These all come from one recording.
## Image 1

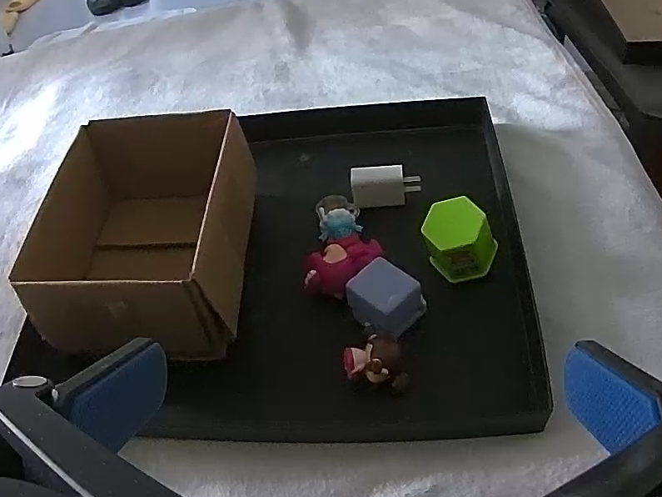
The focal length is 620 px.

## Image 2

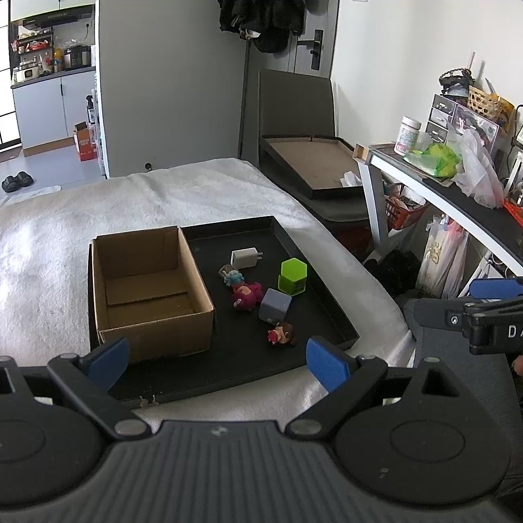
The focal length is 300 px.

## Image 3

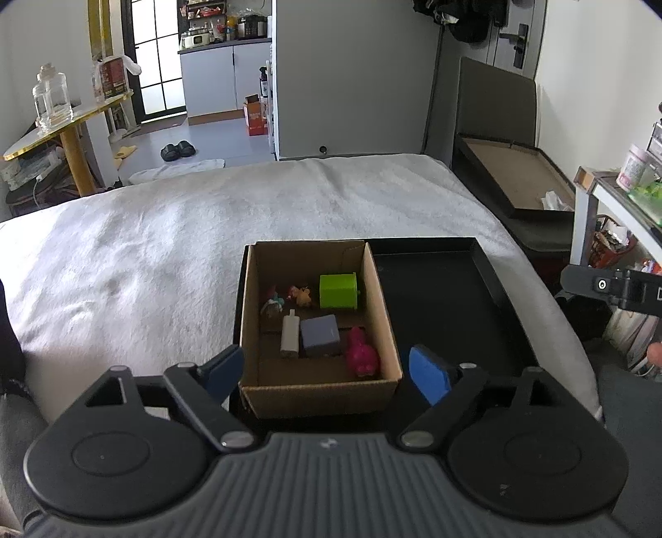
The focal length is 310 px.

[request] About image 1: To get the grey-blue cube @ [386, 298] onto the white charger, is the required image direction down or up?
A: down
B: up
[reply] B: up
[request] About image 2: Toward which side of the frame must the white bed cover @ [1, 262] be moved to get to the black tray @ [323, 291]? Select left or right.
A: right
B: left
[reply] A: right
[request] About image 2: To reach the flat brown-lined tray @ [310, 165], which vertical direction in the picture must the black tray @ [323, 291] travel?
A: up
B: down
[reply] A: up
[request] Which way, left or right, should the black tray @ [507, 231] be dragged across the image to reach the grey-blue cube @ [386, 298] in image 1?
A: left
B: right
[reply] A: left
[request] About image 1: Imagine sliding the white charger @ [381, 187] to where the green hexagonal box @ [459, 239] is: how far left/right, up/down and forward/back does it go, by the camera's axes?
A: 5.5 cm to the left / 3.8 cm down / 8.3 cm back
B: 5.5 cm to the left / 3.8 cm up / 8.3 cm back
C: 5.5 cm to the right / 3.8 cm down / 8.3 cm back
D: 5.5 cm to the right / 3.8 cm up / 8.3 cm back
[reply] C: 5.5 cm to the right / 3.8 cm down / 8.3 cm back
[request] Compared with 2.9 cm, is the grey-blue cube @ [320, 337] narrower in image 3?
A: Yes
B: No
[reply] B: No
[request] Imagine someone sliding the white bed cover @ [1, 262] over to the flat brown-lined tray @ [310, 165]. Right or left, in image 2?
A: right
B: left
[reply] A: right
